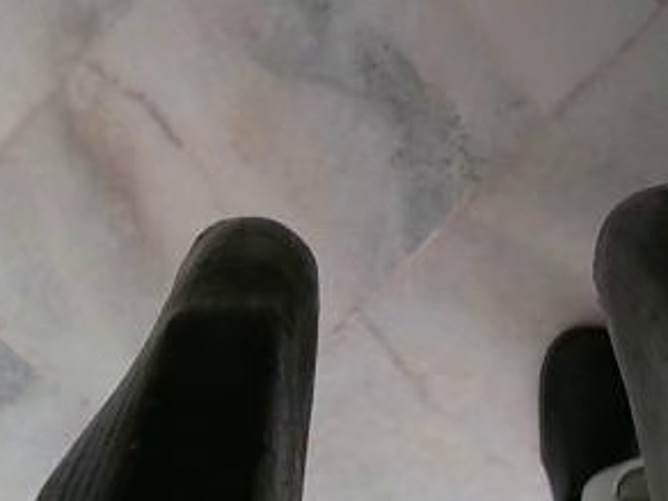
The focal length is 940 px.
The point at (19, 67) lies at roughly 70.9 cm from the camera.
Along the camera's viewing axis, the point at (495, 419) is 66.1 cm out.
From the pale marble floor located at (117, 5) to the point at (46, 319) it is 23.4 cm.
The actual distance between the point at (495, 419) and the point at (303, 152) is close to 23.0 cm.
